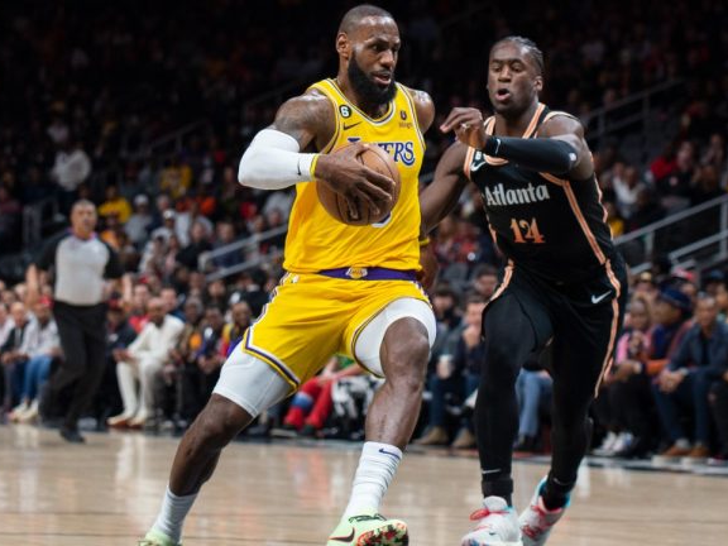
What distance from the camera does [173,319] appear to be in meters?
17.3

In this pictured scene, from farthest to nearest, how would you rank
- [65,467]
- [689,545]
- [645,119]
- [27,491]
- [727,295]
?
1. [645,119]
2. [727,295]
3. [65,467]
4. [27,491]
5. [689,545]

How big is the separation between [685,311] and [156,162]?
44.9 ft

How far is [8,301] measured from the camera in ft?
66.2

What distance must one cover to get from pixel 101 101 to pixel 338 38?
2264cm

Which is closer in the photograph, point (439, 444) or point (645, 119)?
point (439, 444)

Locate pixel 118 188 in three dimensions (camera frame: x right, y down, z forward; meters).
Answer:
(-3.93, -1.34, 25.10)

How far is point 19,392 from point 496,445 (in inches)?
561

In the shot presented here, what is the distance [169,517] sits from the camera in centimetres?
583

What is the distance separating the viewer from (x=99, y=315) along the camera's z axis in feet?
46.5

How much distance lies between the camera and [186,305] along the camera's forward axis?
17145 mm

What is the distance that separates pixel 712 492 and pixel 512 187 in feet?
13.5

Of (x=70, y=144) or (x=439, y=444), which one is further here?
(x=70, y=144)

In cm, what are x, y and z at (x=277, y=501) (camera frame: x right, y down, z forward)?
(-48, 127, 875)

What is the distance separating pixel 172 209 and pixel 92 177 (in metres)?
3.21

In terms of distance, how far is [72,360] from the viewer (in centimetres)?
1414

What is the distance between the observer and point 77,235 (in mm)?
14092

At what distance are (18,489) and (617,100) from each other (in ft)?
39.7

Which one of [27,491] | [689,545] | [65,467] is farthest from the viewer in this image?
[65,467]

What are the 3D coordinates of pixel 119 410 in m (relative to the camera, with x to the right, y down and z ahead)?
(-2.83, 1.59, 18.19)

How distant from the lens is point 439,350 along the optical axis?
1426 centimetres

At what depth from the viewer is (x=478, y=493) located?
948cm

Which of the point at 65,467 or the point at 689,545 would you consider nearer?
the point at 689,545
